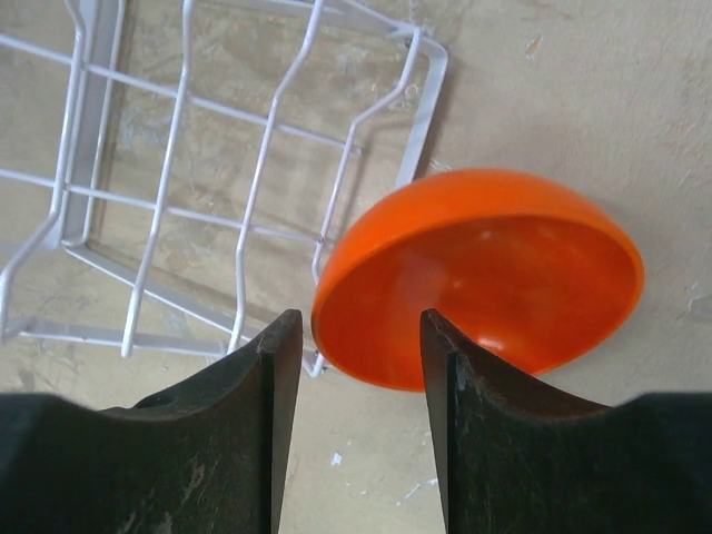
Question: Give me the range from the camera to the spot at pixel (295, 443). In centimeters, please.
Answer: 24.4

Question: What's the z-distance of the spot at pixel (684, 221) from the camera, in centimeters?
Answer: 17.7

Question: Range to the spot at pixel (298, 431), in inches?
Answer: 9.5

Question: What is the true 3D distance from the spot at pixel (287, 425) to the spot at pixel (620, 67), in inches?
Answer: 7.5

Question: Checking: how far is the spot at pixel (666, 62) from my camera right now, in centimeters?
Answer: 17.4

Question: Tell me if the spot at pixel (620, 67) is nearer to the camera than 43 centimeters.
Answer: Yes

